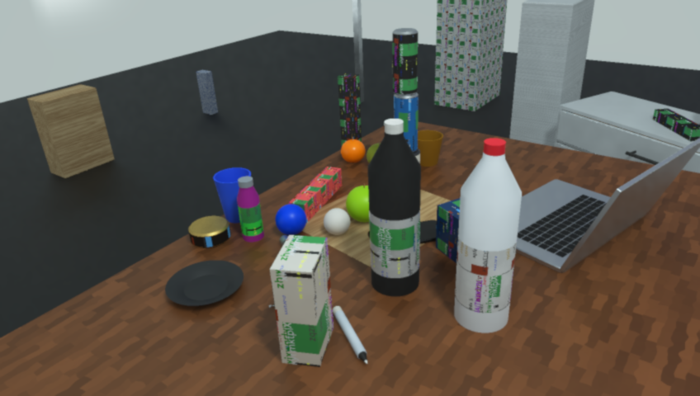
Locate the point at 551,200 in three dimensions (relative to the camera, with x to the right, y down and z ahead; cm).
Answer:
(45.8, 0.5, 124.8)

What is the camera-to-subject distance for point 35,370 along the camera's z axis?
851 millimetres

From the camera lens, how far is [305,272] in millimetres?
754

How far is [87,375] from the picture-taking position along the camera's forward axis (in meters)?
0.837

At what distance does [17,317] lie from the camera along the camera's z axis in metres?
2.041

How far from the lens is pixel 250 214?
3.723ft

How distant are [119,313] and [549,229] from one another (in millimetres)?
846

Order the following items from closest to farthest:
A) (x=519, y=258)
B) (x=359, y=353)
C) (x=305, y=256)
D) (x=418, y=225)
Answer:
(x=305, y=256) → (x=359, y=353) → (x=418, y=225) → (x=519, y=258)

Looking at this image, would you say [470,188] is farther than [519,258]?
No

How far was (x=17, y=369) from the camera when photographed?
2.809 ft

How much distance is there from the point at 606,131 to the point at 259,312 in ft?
4.565

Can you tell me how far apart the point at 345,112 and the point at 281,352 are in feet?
2.806

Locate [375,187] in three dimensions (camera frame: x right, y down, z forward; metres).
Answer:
(0.041, -0.017, 0.894)

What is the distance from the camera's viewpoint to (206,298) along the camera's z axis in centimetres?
99.0

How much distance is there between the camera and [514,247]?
2.730 ft

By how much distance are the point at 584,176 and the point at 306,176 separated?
27.80 inches

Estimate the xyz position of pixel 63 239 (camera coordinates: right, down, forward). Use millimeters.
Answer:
(-1326, 193, 2540)

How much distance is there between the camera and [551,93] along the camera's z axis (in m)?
2.160

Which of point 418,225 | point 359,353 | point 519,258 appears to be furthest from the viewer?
point 519,258

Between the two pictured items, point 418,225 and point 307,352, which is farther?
point 418,225

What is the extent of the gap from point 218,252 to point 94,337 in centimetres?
29.3

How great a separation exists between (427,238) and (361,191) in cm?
17.5

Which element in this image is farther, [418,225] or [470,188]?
[418,225]
